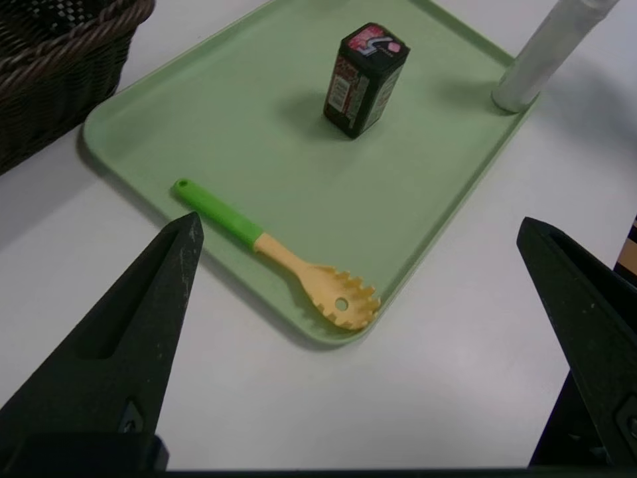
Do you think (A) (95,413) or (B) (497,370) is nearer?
(A) (95,413)

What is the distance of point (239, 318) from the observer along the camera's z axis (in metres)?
0.295

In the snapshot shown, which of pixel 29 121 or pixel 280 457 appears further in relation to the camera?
pixel 29 121

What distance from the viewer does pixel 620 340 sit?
0.260ft

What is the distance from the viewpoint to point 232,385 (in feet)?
0.904

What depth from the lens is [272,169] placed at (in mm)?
351

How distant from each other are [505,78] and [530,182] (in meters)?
0.105

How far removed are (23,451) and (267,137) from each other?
1.070ft

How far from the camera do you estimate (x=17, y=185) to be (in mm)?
310

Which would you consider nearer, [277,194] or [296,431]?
[296,431]

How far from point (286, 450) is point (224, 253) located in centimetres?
13.8

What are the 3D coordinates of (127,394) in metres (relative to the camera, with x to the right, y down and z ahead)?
(-0.033, 0.027, 0.075)

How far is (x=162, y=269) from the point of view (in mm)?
96

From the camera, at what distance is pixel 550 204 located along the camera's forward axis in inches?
15.27

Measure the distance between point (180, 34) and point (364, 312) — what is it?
0.313m

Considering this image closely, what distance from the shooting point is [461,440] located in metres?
0.283

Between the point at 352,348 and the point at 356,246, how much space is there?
0.078 metres

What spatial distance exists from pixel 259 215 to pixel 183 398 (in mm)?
139

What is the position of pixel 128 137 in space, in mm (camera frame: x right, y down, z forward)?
(-150, -80, 340)

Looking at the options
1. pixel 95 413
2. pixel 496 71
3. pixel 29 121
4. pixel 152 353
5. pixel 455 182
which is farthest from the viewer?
pixel 496 71

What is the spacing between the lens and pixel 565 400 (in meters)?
0.321

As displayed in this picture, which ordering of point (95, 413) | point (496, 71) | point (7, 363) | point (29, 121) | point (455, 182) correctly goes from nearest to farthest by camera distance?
point (95, 413)
point (7, 363)
point (29, 121)
point (455, 182)
point (496, 71)

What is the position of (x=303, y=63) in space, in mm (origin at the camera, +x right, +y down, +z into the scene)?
(-14, -168, 410)
